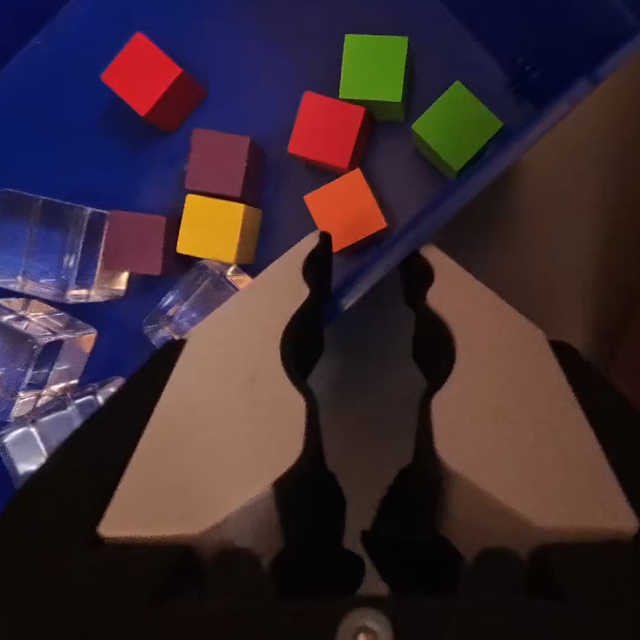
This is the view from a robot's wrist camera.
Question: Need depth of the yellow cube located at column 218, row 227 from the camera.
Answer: 8.5 in

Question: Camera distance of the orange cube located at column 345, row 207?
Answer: 8.1 in

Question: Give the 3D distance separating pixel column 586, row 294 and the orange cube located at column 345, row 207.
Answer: 4.5 in

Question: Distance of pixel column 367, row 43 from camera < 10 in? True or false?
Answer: true

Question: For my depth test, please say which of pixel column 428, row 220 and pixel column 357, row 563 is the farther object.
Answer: pixel column 357, row 563

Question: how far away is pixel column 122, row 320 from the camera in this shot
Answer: 9.9 in

